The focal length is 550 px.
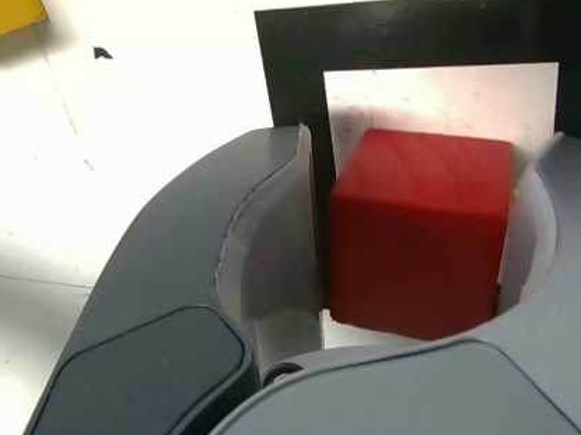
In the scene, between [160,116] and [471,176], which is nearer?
[471,176]

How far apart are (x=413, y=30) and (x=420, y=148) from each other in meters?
0.031

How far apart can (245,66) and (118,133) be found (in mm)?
58

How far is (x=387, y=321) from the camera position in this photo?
0.442 feet

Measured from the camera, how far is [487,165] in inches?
5.31

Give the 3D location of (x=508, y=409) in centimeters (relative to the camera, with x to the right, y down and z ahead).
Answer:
(2.2, 1.9, 5.6)

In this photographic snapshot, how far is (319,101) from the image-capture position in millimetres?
159

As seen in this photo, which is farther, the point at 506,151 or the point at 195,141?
the point at 195,141

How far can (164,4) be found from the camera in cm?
15.9

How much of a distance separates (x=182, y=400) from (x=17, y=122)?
17.4 centimetres

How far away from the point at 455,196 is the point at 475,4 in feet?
0.161

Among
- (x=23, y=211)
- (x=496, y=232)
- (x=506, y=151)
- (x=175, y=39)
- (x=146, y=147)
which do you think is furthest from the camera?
(x=23, y=211)

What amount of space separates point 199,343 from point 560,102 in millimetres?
113

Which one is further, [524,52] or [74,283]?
[74,283]

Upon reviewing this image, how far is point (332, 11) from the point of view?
0.470 ft

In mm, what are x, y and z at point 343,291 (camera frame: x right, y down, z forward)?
(13, 18, 136)

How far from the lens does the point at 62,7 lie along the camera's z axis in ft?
0.560

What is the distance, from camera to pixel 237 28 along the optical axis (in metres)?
0.155

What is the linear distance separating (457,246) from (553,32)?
0.192 ft

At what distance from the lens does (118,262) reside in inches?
3.42

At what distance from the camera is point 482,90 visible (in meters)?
0.141

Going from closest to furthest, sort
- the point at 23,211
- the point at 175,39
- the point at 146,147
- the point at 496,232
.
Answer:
the point at 496,232 < the point at 175,39 < the point at 146,147 < the point at 23,211

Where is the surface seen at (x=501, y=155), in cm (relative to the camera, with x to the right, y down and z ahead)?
(5.5, -1.6, 13.9)
